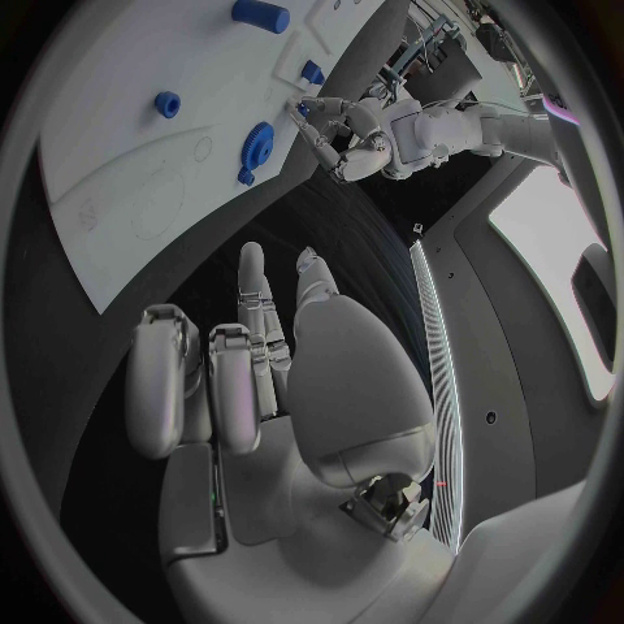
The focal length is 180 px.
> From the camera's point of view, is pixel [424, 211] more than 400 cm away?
No
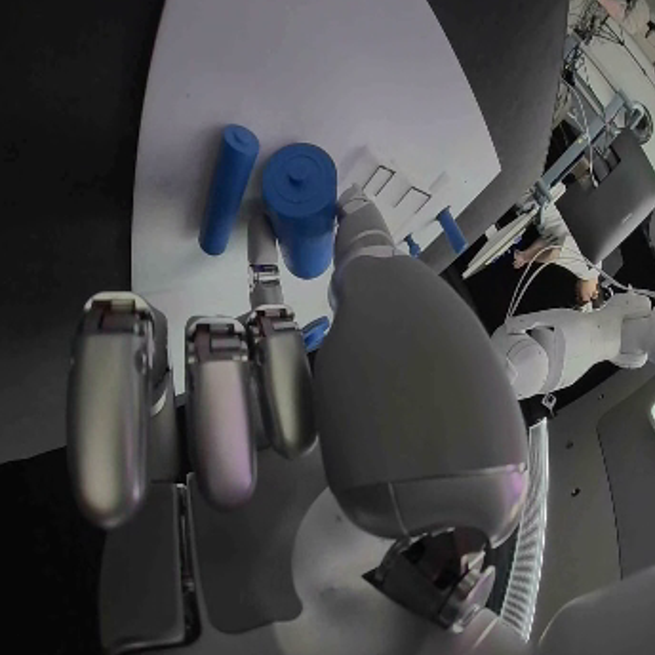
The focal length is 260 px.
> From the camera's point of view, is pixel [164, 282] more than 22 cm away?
No
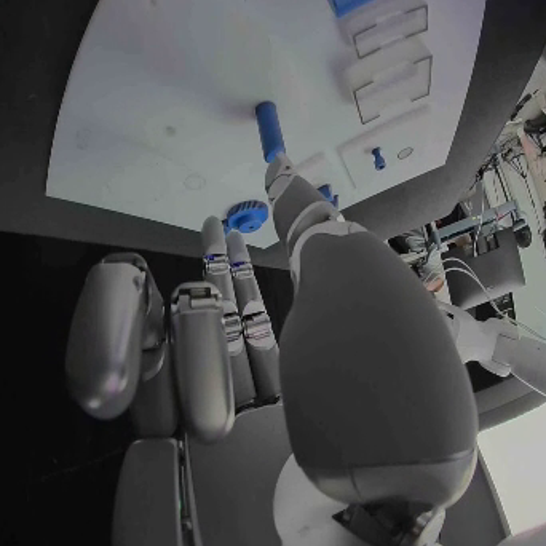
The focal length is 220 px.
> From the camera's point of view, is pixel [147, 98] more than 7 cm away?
Yes
